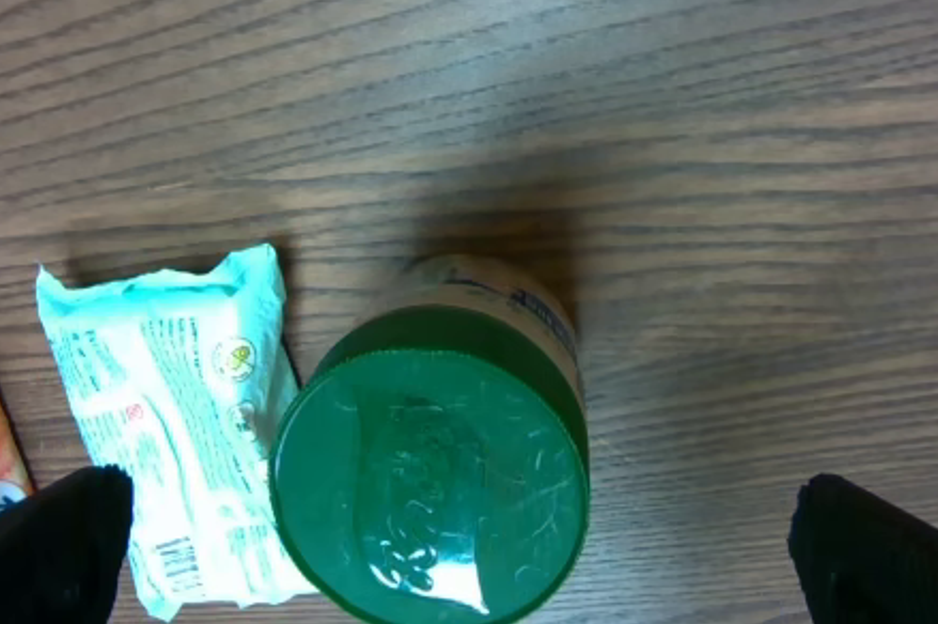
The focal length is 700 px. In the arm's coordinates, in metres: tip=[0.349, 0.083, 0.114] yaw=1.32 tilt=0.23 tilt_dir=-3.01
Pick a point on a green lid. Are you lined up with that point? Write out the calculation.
Green lid: pixel (432, 492)
Going straight down, the gripper lands at: (483, 399)
Error right in the image ≈ -0.010 m
Error up in the image ≈ -0.019 m
Image right, in the arm's axes = (cos(yaw), sin(yaw)) = (cos(1.32), sin(1.32)) = (0.248, 0.969)
Image up, in the arm's axes = (-sin(yaw), cos(yaw)) = (-0.969, 0.248)
Move = error right × image right + error up × image up = -0.010 × (0.248, 0.969) + (-0.019) × (-0.969, 0.248) = (0.016, -0.014) m
Target = tip + move = (0.349, 0.083) + (0.016, -0.014) = (0.365, 0.069) m
Length of the move = √(0.016² + (-0.014)²) = 0.021 m
Lined up (within 0.02 m)? 0.021 ≥ 0.02, so no
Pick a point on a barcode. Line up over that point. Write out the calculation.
Barcode: pixel (176, 552)
Going straight down, the gripper lands at: (483, 399)
Error right in the image ≈ -0.105 m
Error up in the image ≈ -0.090 m
Image right, in the arm's axes = (cos(yaw), sin(yaw)) = (cos(1.32), sin(1.32)) = (0.248, 0.969)
Image up, in the arm's axes = (-sin(yaw), cos(yaw)) = (-0.969, 0.248)
Move = error right × image right + error up × image up = -0.105 × (0.248, 0.969) + (-0.090) × (-0.969, 0.248) = (0.061, -0.124) m
Target = tip + move = (0.349, 0.083) + (0.061, -0.124) = (0.410, -0.041) m
Length of the move = √(0.061² + (-0.124)²) = 0.138 m
Already lined up (within 0.02 m)? 0.138 ≥ 0.02, so no
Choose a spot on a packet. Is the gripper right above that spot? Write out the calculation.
Packet: pixel (165, 338)
Going straight down, the gripper lands at: (483, 399)
Error right in the image ≈ -0.095 m
Error up in the image ≈ -0.013 m (as if seen from straight overhead; perspective puts the point's pixel above the landing spot)
Image right, in the arm's axes = (cos(yaw), sin(yaw)) = (cos(1.32), sin(1.32)) = (0.248, 0.969)
Image up, in the arm's axes = (-sin(yaw), cos(yaw)) = (-0.969, 0.248)
Move = error right × image right + error up × image up = -0.095 × (0.248, 0.969) + (-0.013) × (-0.969, 0.248) = (-0.011, -0.095) m
Target = tip + move = (0.349, 0.083) + (-0.011, -0.095) = (0.338, -0.012) m
Length of the move = √((-0.011)² + (-0.095)²) = 0.096 m
Lined up (within 0.02 m)? 0.096 ≥ 0.02, so no
